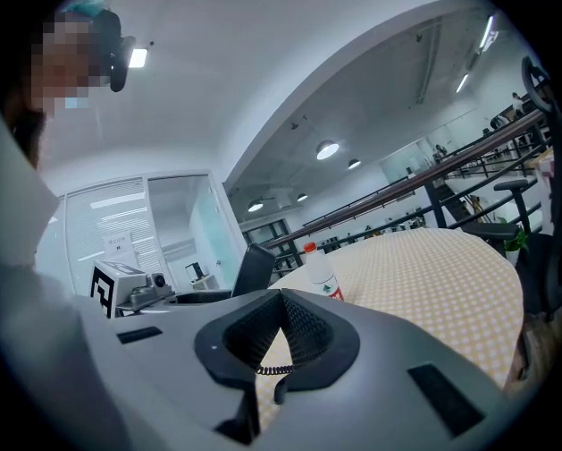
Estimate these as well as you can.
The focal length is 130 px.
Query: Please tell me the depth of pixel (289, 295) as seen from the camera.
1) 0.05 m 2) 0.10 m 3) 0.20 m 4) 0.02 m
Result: 2) 0.10 m
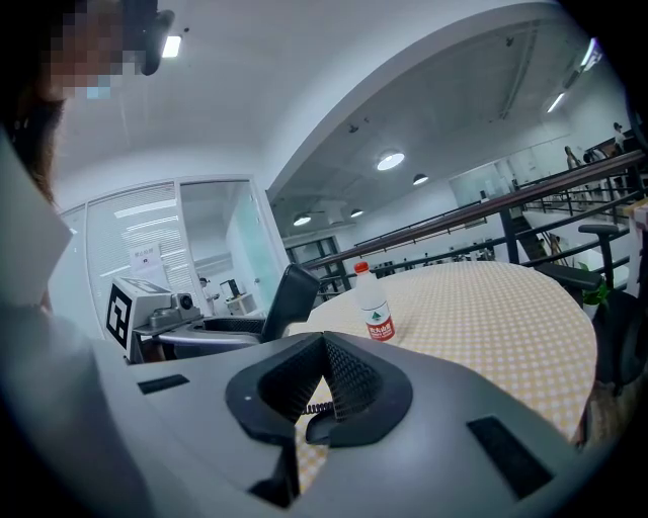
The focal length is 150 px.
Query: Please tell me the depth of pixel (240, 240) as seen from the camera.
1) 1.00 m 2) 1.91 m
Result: 2) 1.91 m
